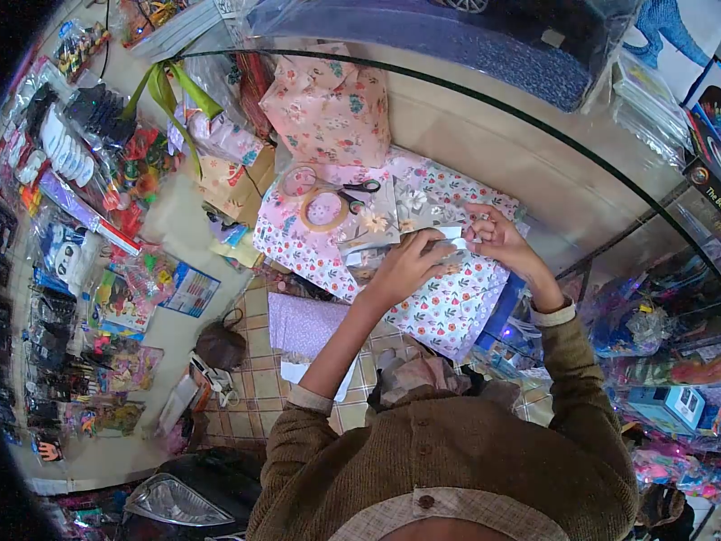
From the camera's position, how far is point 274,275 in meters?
1.41

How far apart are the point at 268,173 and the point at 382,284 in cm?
76.8

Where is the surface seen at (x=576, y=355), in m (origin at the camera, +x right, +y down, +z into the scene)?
(0.322, 0.132, 0.310)

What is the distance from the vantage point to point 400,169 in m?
0.55

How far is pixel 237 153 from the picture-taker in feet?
1.20

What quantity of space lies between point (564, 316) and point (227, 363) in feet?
5.31

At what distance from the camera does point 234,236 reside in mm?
1031

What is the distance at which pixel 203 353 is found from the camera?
1.40 m

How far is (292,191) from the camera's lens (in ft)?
1.93

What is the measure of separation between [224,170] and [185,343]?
3.333 ft

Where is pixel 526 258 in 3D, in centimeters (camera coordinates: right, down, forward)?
(24.5, -1.8, 35.9)

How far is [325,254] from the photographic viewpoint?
1.767ft

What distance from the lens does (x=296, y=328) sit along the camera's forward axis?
140.0 centimetres

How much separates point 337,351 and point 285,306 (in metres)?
1.08

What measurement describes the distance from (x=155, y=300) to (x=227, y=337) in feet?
2.01

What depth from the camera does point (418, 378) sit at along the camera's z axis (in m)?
0.44

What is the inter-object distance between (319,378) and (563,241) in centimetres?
56.1

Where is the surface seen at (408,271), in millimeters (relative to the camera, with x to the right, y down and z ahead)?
(67, 1, 383)
